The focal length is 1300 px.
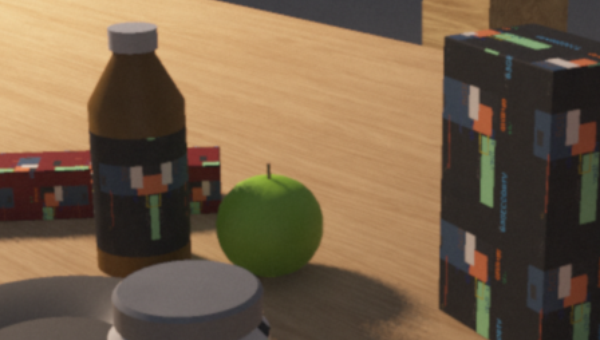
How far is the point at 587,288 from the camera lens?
0.693 metres

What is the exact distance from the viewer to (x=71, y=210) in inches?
36.26

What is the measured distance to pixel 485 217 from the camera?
710 millimetres

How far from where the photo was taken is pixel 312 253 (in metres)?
0.809

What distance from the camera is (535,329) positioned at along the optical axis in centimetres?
68.8

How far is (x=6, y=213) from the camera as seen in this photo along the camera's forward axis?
91.9cm

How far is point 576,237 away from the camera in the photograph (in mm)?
678

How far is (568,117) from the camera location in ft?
2.140

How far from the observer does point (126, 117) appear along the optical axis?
787mm

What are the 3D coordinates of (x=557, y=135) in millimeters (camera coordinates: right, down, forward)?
(130, -17, 652)
